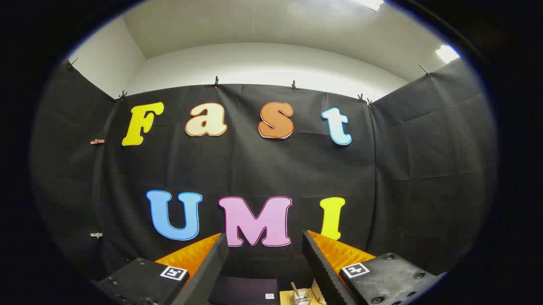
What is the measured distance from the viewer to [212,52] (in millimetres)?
1110

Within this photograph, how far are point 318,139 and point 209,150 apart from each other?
1.940ft

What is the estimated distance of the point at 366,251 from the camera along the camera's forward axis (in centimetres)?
69.1

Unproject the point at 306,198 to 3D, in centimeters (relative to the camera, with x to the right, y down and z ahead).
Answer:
(17.4, 26.0, 76.4)

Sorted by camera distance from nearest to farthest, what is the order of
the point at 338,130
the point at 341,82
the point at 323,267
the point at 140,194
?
the point at 323,267 → the point at 140,194 → the point at 338,130 → the point at 341,82

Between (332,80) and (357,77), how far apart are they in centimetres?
38.1

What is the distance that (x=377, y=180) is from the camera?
0.852 meters

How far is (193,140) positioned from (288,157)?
50.9cm

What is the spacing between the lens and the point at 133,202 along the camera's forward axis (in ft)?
1.990

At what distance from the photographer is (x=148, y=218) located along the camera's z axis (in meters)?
0.602

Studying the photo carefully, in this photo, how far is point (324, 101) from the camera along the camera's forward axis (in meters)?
1.013

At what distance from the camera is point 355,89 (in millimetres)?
1173

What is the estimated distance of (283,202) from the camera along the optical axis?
741mm

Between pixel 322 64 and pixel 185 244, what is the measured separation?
6.004 feet

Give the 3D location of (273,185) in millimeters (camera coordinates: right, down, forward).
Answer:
(10, 179, 764)

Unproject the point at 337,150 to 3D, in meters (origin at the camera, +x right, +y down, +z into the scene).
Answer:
(0.380, -0.018, 0.884)

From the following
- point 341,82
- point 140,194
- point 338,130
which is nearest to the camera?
point 140,194

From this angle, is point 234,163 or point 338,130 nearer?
point 234,163

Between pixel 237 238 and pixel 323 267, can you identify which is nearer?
pixel 323 267

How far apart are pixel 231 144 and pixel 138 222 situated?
2.462 feet

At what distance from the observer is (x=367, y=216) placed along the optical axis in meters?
0.777

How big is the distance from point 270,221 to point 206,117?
2.346 feet

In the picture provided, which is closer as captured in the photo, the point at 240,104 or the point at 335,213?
the point at 335,213
